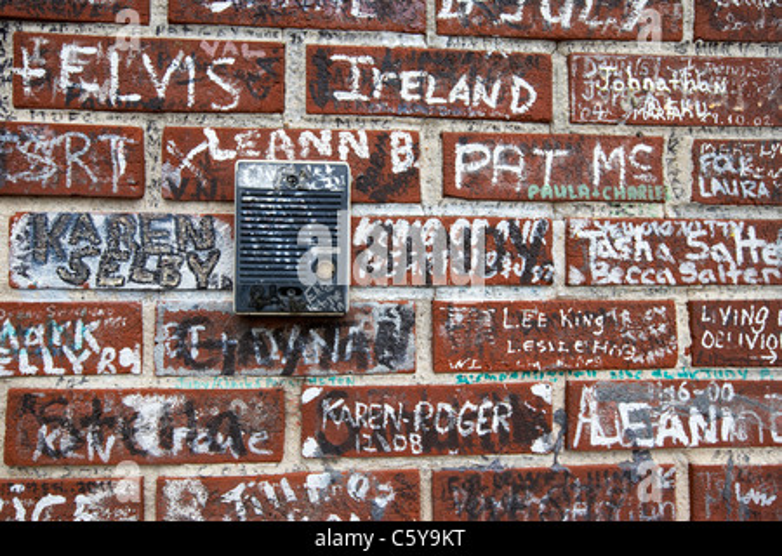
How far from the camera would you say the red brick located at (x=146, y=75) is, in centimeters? Maybe 78.8 cm.
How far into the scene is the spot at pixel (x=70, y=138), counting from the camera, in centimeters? Around 78.1 cm.
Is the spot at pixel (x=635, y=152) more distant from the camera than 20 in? Yes
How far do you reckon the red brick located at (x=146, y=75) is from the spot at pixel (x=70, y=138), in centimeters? approx 7.3 cm
